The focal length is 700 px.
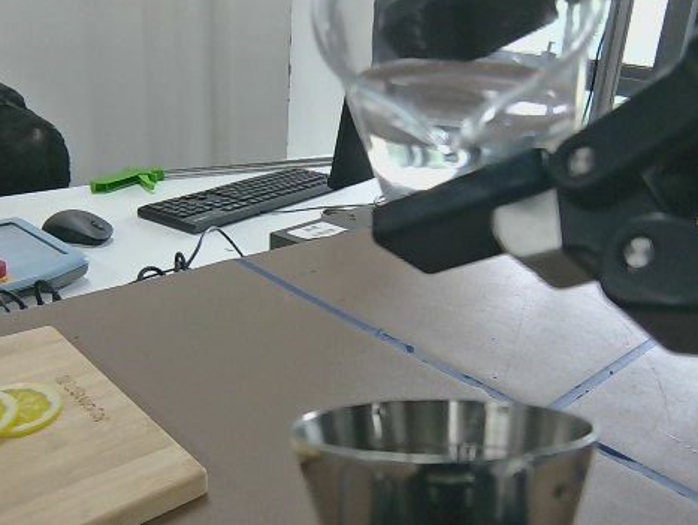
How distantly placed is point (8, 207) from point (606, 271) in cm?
127.2

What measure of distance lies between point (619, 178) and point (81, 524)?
351mm

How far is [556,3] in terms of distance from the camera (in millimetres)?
130

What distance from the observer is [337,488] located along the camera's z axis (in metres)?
0.12

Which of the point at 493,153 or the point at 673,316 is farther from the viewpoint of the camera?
the point at 493,153

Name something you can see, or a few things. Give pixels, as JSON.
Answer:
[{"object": "beaker", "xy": [462, 74]}]

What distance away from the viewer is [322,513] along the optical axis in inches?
4.75

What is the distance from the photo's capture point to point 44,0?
2.42 m

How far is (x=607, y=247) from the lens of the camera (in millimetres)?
106

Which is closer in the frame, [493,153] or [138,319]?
[493,153]

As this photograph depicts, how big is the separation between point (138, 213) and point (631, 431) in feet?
3.08

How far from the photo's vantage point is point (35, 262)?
0.92 meters

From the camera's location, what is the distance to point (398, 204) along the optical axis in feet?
0.46

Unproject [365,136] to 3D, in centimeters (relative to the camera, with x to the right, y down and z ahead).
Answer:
(0.3, -2.5, 14.1)

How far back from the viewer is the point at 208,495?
1.366 ft

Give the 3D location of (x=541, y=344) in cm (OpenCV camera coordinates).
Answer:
(17.8, 7.6, 63.3)

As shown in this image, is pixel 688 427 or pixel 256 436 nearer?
pixel 256 436

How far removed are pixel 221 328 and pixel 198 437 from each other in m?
0.17
